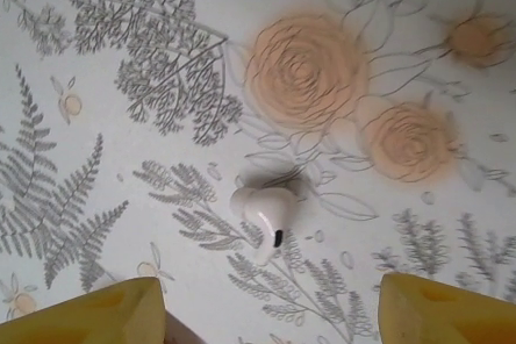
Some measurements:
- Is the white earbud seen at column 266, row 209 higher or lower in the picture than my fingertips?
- higher
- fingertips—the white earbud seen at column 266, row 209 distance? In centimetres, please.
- 6.1 centimetres
